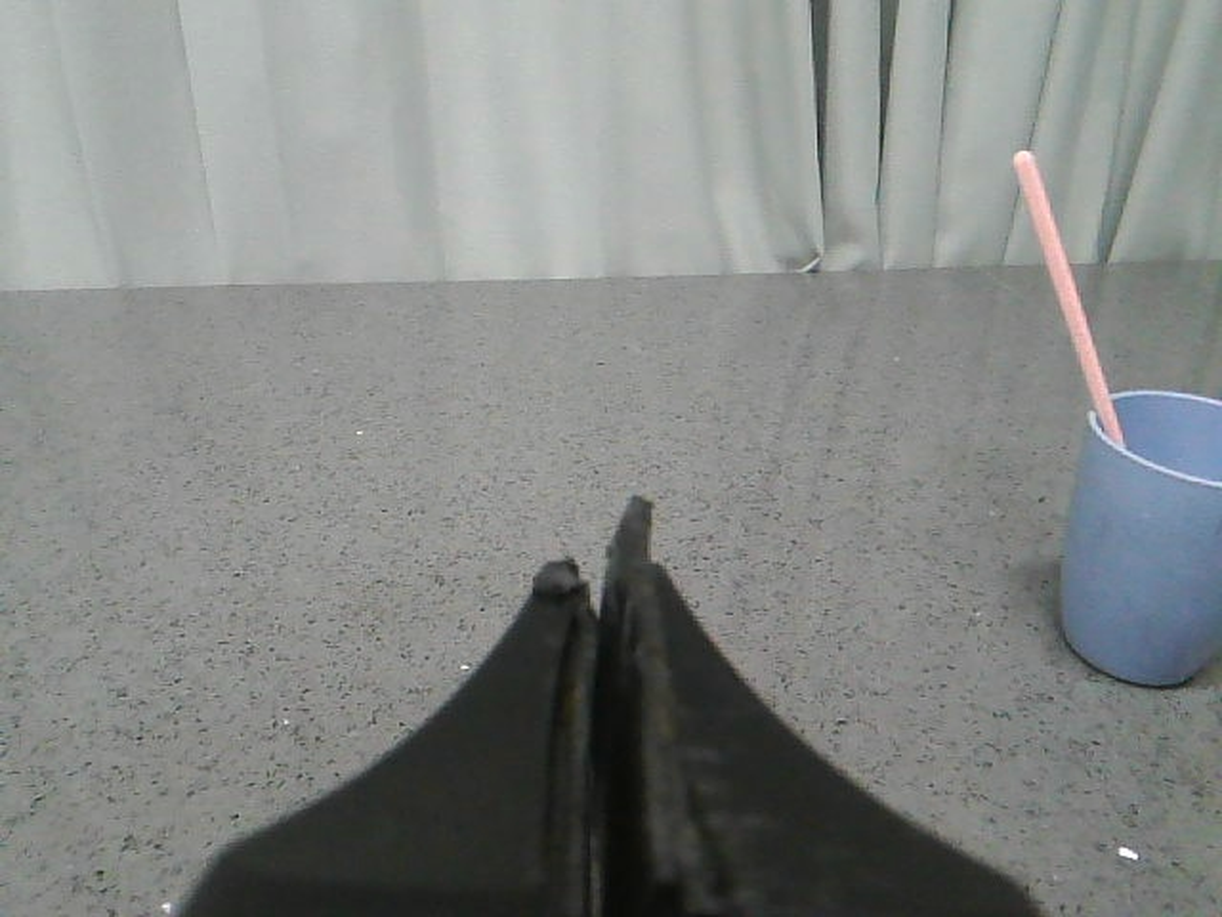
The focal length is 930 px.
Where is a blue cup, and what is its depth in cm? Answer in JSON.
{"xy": [1142, 539], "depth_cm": 35.7}
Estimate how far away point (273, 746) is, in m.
0.36
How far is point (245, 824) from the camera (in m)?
0.33
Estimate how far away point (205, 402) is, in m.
0.61
